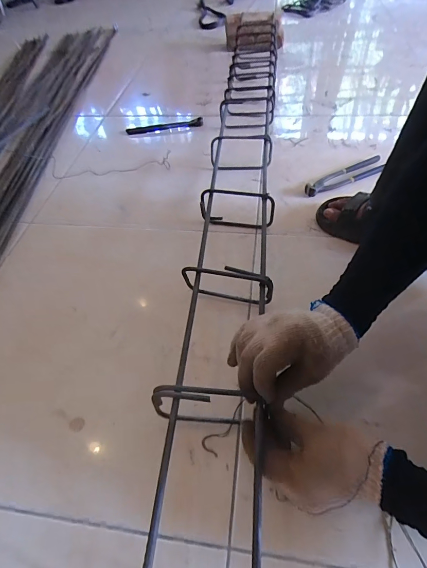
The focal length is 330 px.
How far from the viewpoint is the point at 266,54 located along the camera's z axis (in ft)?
3.930

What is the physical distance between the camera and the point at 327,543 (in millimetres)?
356

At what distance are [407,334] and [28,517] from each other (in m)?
0.568

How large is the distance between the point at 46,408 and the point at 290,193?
0.624m

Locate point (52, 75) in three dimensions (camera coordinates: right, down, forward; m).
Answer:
(-0.610, -0.791, 1.236)

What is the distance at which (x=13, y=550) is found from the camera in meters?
0.371

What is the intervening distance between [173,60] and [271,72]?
41.2cm

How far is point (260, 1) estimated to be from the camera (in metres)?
1.928

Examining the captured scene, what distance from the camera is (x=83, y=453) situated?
0.425 meters

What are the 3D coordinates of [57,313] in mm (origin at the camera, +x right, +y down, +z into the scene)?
(-278, 52, 582)

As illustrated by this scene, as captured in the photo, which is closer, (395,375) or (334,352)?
(334,352)

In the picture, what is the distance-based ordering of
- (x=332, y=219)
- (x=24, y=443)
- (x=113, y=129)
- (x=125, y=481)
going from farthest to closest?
(x=113, y=129) → (x=332, y=219) → (x=24, y=443) → (x=125, y=481)

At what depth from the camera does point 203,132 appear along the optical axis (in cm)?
92.1

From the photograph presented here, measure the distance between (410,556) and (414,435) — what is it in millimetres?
130

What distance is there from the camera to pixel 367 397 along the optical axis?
0.456 m

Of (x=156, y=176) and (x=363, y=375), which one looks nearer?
(x=363, y=375)

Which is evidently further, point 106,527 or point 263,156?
point 263,156

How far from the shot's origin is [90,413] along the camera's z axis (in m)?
0.461

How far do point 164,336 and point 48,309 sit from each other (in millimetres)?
229

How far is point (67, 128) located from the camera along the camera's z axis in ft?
3.190

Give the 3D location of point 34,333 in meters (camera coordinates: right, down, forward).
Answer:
(-0.307, 0.085, 0.559)

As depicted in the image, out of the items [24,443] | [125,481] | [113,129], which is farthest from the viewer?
[113,129]

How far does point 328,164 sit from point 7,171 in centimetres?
80.6
